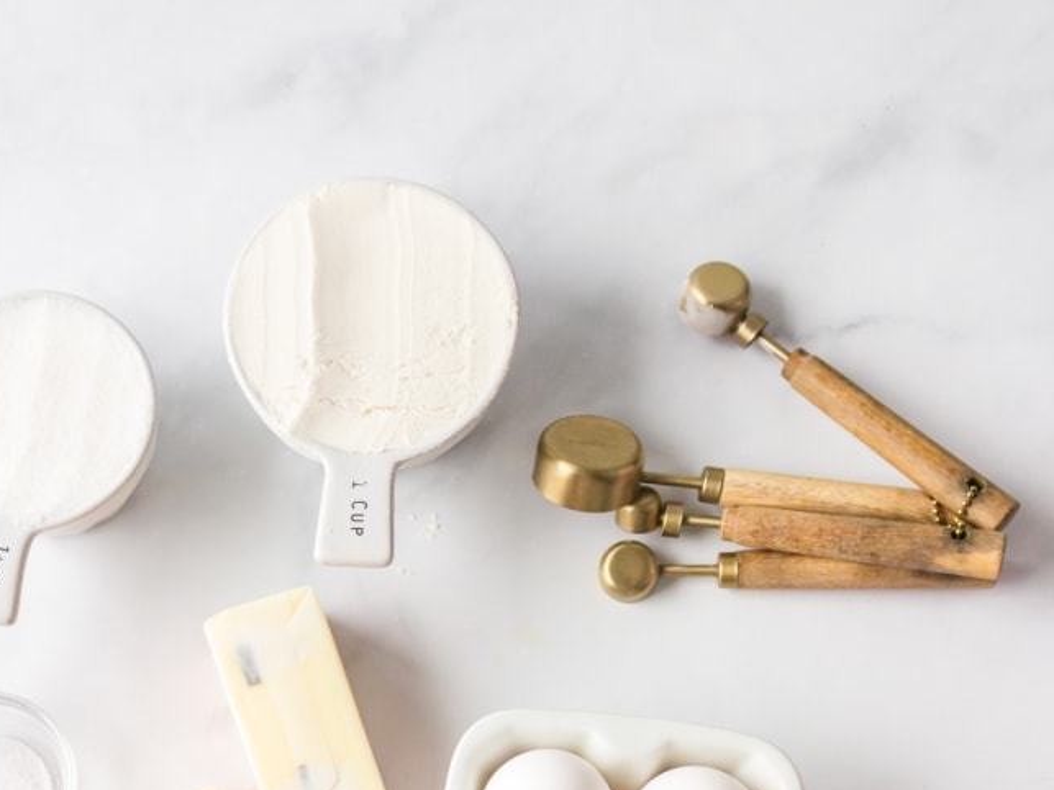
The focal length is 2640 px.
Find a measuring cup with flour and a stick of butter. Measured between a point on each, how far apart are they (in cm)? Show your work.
Measuring cup with flour: at (371, 341), depth ~ 83.9 cm
Stick of butter: at (302, 728), depth ~ 84.8 cm
Difference in the image plane ~ 12.5 cm
Depth difference = 84.8 - 83.9 = 0.9 cm
Distance = sqrt(difference in the image plane**2 + depth difference**2) = sqrt(12.5**2 + 0.9**2) = 12.5 cm
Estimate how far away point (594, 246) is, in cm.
88.7
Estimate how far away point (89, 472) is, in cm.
84.1
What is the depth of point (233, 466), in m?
0.887
